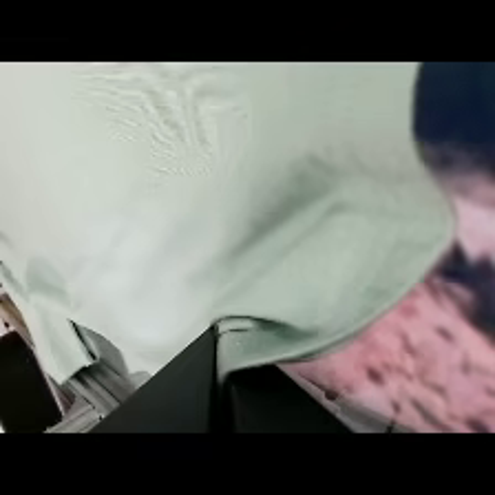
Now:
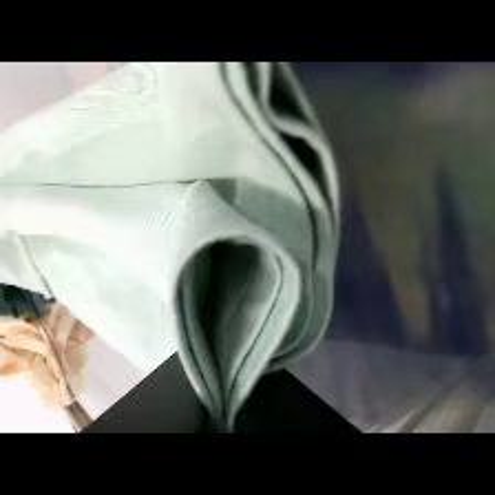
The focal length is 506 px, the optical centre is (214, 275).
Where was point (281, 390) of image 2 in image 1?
on the gripper
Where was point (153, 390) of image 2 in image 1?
on the gripper
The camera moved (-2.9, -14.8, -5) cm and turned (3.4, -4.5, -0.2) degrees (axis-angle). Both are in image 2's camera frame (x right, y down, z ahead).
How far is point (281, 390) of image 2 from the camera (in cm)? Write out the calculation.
In image 1: it moves with the camera, so can't triangulate
Estimated depth ≈ 12.3 cm
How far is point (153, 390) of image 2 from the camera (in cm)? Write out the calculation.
In image 1: it moves with the camera, so can't triangulate
Estimated depth ≈ 12.1 cm
